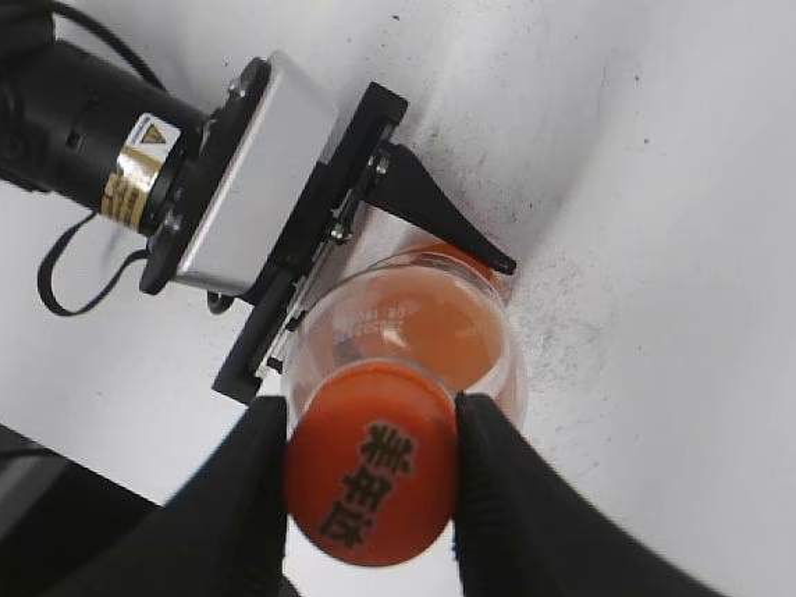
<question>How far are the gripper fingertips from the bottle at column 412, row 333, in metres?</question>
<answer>~0.031 m</answer>
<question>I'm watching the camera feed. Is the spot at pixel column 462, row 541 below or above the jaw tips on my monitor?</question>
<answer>below</answer>
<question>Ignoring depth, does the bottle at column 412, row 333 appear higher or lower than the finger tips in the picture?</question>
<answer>higher</answer>
